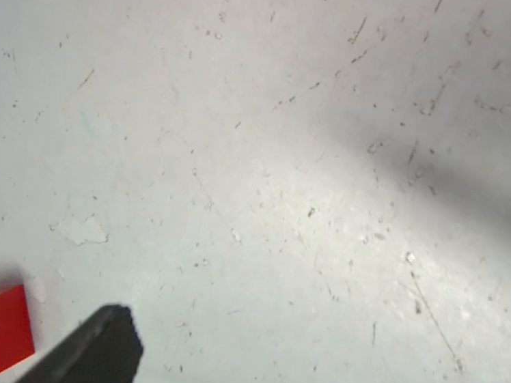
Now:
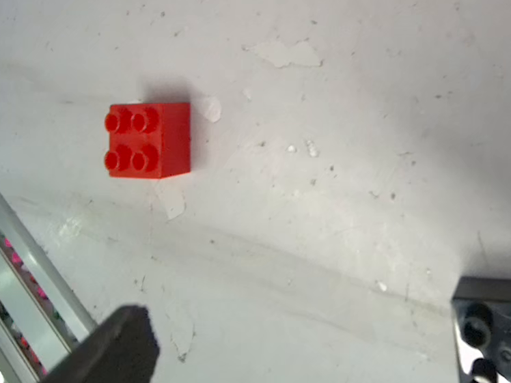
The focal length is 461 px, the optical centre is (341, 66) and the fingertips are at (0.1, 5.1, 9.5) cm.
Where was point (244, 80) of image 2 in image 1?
[57, 260]
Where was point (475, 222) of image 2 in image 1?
out of view
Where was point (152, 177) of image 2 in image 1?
out of view
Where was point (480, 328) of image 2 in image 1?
out of view
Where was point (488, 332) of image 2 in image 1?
out of view
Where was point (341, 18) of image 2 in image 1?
[113, 191]
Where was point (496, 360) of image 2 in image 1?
out of view
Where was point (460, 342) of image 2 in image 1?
out of view
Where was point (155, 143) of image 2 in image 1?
out of view
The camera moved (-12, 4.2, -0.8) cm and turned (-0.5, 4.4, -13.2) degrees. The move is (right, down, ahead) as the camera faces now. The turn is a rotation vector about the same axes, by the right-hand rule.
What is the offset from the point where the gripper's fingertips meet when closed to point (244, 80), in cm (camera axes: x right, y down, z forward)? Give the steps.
Same point in image 1: (57, 260)
Lens distortion: small
Corrected for the turn = (57, 260) rotated by (0.5, -4.4, 13.2) degrees = (-32, 188)
Disparity in x = -32 - 244 = -276 px
Pixels from centre = -32 - 341 = -373 px
Depth = (focal length · move right - pixels from centre · move ahead) / disparity = (461 · (-12) - (-373) · (-0.8)) / (-276) = (-5532 - 298.4) / (-276) = -5830.4 / (-276) = 21.1 cm
Right of the camera = (x - centre x) · depth / focal length = (244 - 341) · 21.1 / 461 = -4.4 cm
Down from the camera = (y - centre y) · depth / focal length = (80 - 66) · 21.1 / 461 = 0.6 cm
From the fingertips = (right, down, depth) - fingertips = (-4.4, 0.6, 21.1) - (0.1, 5.1, 9.5) = (-4.5, -4.5, 11.6) cm
Between the fingers? no
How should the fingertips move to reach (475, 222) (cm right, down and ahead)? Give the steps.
Same point in image 1: out of view, so can't triangulate
Estimated depth ≈ 17.0 cm
Right of the camera ≈ 5.0 cm
Down from the camera ≈ 5.4 cm
From the fingertips = (right, down, depth) - fingertips = (5.0, 5.4, 17.0) - (0.1, 5.1, 9.5) = (4.9, 0.3, 7.5) cm
Between the fingers? no
